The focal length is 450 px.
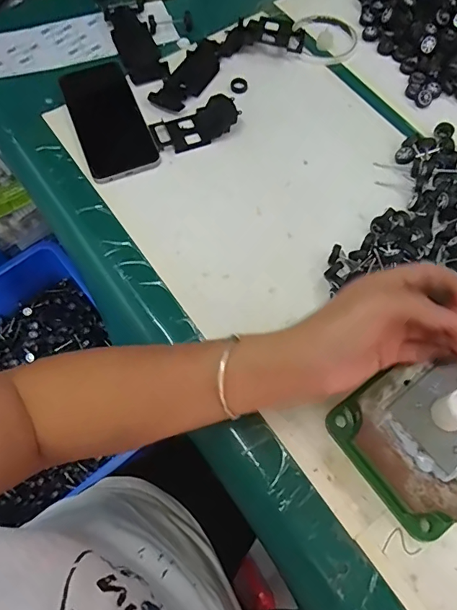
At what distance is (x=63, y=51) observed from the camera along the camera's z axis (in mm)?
555

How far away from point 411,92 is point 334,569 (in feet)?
1.641

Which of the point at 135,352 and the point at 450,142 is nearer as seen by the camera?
the point at 135,352

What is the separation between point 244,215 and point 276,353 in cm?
20.0

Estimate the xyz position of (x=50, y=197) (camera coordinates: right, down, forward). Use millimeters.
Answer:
(-187, -112, 469)

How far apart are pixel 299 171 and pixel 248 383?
0.269 m

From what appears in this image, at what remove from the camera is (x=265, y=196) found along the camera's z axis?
469 millimetres

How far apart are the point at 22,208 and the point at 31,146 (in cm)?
43.7

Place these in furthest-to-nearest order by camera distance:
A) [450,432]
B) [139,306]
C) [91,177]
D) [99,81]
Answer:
[99,81]
[91,177]
[139,306]
[450,432]

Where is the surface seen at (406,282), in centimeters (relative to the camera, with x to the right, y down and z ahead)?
(12.9, -1.6, 32.5)

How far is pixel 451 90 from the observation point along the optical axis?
0.524 metres

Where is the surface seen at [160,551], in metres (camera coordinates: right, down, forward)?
(-0.059, 0.212, 0.387)

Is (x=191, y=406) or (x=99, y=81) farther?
(x=99, y=81)

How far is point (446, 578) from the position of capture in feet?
1.090

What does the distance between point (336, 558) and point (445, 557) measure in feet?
0.271

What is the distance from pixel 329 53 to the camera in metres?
0.551

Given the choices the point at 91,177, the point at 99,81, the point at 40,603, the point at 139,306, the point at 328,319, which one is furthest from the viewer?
the point at 99,81

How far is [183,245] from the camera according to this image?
0.442m

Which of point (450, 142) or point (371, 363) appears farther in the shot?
point (450, 142)

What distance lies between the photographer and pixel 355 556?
0.336 meters

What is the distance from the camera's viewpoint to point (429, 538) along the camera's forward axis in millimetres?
337

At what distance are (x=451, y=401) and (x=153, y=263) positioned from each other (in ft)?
0.914

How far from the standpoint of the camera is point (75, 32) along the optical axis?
1.856ft
